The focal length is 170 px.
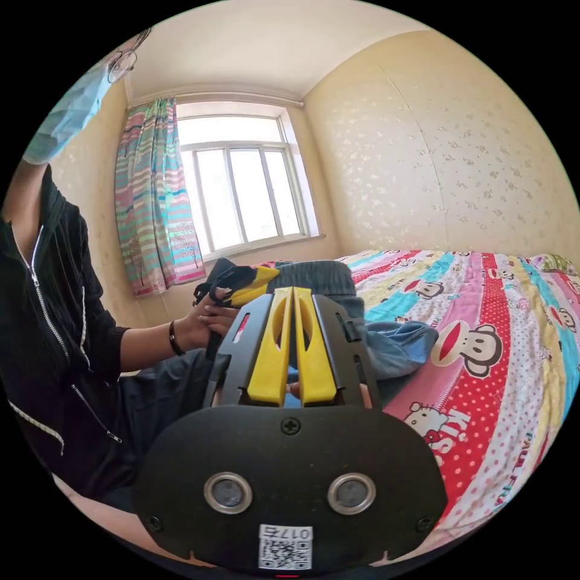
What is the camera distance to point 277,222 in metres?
1.734

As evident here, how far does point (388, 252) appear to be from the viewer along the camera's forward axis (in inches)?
52.93

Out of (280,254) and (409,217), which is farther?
(280,254)

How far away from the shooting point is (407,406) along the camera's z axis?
17.0cm

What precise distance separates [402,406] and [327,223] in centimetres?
196.3

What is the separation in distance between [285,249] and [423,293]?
1344mm

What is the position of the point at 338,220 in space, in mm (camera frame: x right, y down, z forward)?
(565, -888, 1829)

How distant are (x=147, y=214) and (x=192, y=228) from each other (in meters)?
0.376

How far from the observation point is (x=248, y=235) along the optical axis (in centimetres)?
162.3

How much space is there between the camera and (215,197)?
139.6 centimetres

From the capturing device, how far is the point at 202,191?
131.1cm

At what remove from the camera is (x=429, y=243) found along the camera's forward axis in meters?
1.065

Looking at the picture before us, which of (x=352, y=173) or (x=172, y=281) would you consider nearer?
(x=172, y=281)

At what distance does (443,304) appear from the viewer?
39.2 cm

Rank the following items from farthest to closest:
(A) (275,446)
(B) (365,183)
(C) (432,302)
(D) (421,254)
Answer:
(B) (365,183)
(D) (421,254)
(C) (432,302)
(A) (275,446)

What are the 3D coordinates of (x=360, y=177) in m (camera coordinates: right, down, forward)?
(0.696, -1.185, 1.360)

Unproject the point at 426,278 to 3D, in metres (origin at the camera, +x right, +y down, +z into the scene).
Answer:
(0.585, -0.080, 0.592)

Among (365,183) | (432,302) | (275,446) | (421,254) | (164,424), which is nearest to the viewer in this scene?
(275,446)

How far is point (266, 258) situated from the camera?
1552mm

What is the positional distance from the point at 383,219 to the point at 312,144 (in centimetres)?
130.8

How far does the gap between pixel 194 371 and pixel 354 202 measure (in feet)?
6.256

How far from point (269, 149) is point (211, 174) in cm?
78.2
